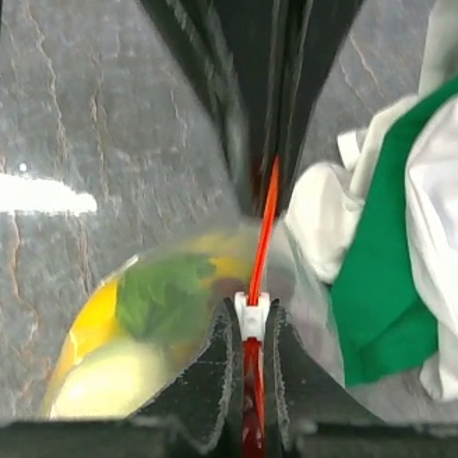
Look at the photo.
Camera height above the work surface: 380 mm.
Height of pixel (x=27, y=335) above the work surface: 0 mm.
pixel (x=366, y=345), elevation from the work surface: 17 mm.
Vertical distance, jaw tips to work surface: 234 mm.
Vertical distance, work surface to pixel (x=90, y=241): 0 mm.
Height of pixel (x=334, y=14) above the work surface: 282 mm.
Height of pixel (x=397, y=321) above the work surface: 27 mm.
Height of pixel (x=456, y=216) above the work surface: 95 mm.
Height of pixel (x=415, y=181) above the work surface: 113 mm.
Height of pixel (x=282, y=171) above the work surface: 244 mm.
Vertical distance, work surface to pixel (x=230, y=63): 273 mm.
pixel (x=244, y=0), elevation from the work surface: 286 mm.
